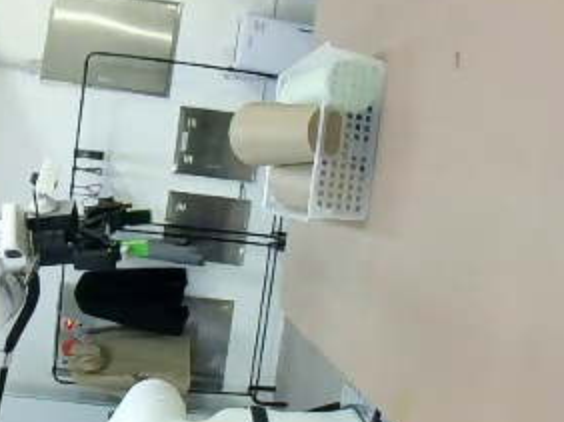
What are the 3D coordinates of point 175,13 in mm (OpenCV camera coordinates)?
(-612, -1181, 4153)

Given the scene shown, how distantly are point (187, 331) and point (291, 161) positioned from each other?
3.43 m

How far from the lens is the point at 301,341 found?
3.97 m

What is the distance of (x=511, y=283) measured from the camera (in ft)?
1.69

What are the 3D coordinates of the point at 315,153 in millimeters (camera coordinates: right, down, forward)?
(38, -66, 821)

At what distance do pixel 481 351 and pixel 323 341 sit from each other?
43.4 cm

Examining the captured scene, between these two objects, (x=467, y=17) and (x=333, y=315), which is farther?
(x=333, y=315)

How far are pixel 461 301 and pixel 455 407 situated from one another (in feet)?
0.29

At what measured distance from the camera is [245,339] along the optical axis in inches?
169.56

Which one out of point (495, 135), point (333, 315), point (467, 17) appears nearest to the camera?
point (495, 135)

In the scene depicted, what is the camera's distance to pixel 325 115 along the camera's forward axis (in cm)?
81.9

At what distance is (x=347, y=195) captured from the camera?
84.8cm

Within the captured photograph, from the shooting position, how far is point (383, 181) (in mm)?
812

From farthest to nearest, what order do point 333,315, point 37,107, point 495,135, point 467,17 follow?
point 37,107 > point 333,315 > point 467,17 > point 495,135

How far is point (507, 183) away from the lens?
1.787 ft

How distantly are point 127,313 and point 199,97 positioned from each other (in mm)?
1317

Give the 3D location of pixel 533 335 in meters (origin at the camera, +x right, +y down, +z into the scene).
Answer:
(0.175, 0.082, 0.477)

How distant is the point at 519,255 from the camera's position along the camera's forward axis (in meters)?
0.51

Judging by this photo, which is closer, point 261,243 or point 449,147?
point 449,147

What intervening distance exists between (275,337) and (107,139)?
1.54 meters

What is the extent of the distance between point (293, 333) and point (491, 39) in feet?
12.00

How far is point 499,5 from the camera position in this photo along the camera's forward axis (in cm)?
58.1

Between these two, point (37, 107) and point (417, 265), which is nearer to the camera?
point (417, 265)
